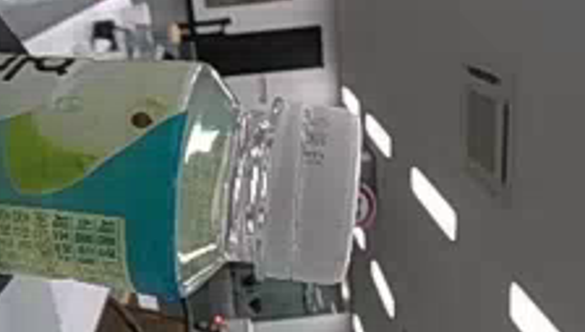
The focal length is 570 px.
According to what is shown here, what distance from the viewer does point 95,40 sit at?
1.388 metres

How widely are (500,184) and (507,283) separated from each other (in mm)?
677

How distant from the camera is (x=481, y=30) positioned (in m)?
3.967

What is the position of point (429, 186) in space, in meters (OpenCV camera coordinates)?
(1.256, 0.191, 5.302)

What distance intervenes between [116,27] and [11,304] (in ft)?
3.909

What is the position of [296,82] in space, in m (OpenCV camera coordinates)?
(0.047, -1.288, 8.696)

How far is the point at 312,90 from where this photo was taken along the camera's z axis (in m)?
8.709

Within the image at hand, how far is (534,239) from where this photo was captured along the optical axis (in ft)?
11.577

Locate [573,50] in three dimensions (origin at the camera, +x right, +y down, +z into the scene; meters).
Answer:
(1.423, -0.587, 2.931)

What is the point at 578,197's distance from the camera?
3.036m

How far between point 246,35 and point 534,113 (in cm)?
586.0

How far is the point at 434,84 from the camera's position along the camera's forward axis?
496.2 centimetres

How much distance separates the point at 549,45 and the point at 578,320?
149.8cm

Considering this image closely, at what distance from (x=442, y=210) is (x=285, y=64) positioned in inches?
171.41

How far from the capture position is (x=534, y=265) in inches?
140.15

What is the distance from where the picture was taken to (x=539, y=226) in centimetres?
346.9

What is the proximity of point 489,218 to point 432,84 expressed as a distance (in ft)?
4.611

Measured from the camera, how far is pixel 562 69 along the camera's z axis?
3.053m
